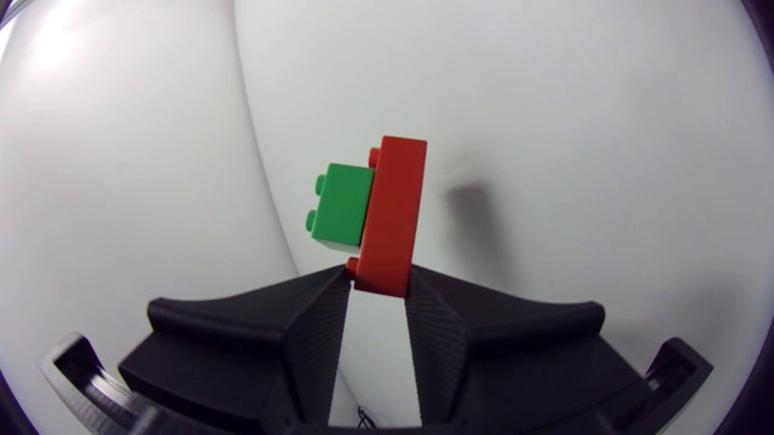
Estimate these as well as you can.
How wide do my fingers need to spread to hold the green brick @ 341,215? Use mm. 21mm
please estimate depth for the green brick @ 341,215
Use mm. 113mm
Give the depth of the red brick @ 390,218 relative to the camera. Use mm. 111mm
